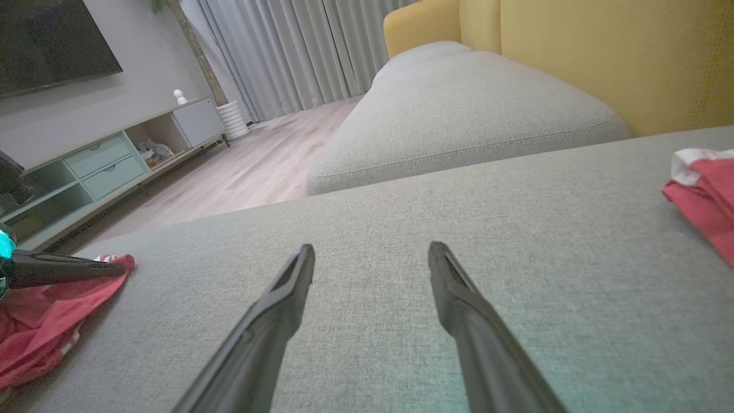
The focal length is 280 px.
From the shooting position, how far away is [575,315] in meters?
0.128

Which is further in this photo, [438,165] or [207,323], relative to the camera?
[438,165]

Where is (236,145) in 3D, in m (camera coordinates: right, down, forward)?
(-1.297, -0.841, 2.797)

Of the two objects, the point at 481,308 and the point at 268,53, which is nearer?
the point at 481,308

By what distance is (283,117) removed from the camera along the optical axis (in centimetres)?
345.5

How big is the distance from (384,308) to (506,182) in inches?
6.59

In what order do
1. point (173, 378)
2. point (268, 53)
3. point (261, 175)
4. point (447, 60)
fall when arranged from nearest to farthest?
point (173, 378)
point (447, 60)
point (261, 175)
point (268, 53)

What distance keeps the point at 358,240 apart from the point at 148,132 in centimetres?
294.3

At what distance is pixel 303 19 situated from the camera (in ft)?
9.936

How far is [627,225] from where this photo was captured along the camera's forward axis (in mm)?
165

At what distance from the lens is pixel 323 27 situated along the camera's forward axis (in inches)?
119.77

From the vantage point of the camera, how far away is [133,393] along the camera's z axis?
0.158 metres

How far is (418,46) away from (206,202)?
2.028 meters

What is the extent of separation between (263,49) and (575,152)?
12.732ft

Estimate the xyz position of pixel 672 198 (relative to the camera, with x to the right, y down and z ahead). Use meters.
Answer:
(0.174, -0.018, 0.153)

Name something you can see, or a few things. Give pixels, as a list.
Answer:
- garment (41, 322)
- red cloth (703, 194)

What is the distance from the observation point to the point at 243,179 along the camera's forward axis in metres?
1.776

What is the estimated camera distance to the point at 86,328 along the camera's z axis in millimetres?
225
